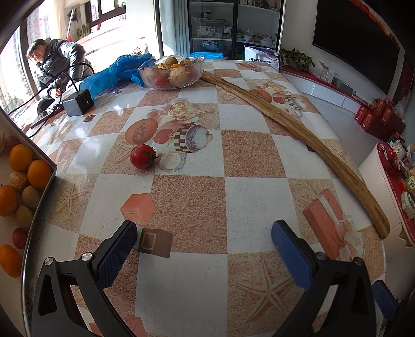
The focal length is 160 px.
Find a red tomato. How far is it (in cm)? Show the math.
Position in the image: (143, 156)
Endpoints: (134, 167), (150, 145)
Size in the image = sqrt((150 - 134)**2 + (167 - 145)**2) = 27 px
Actual size ~ 2.4 cm
Depth = focal length * actual size / size in the image = 160 * 2.4 / 27 = 14.2 cm
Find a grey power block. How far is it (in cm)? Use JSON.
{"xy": [77, 103], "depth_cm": 20.2}
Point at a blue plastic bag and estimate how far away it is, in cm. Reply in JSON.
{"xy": [117, 69], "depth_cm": 25.0}
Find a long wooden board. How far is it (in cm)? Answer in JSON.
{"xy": [297, 129], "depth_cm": 16.8}
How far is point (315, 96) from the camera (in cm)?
141.3
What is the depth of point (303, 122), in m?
0.192
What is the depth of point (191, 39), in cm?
114.3
